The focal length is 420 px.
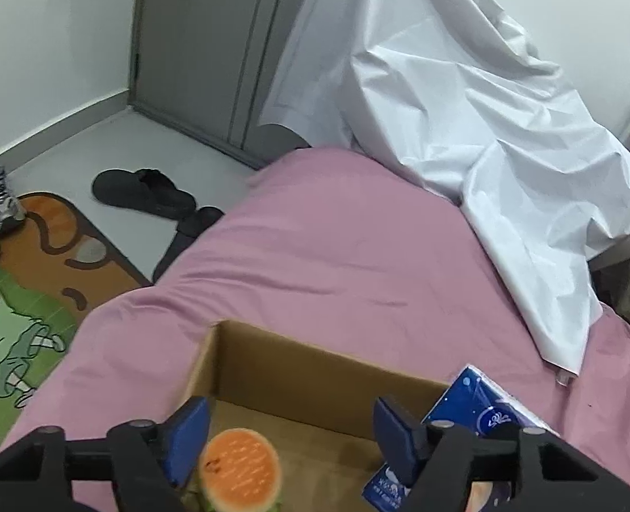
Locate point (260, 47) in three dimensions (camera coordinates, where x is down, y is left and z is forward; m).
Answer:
(-0.567, 0.138, 1.037)

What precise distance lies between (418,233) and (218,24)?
0.941m

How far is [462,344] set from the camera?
37.1 cm

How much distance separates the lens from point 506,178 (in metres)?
0.552

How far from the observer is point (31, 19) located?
795 mm

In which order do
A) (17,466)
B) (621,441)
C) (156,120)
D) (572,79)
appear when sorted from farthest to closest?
(156,120), (572,79), (621,441), (17,466)

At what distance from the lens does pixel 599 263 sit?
25.79 inches

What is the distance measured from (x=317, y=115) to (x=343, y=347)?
0.439 meters

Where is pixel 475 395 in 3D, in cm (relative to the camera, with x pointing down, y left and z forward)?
(5.4, -6.5, 15.3)

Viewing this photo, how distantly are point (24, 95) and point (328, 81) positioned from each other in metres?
0.900

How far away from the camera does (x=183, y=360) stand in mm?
284

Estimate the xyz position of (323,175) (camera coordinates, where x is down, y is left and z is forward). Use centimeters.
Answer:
(-9.5, -1.0, 48.9)

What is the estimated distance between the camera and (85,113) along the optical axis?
1.169 meters

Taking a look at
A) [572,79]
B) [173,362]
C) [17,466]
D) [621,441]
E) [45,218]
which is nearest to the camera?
[17,466]

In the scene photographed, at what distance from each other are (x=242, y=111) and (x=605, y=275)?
108.2cm

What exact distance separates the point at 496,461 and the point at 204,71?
1.286m

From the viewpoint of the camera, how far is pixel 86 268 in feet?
2.753

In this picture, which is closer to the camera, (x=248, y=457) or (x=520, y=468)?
(x=520, y=468)

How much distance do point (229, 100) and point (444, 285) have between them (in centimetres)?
97.6

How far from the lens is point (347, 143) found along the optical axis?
599mm

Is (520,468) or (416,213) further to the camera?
(416,213)

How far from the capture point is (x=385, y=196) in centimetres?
48.8
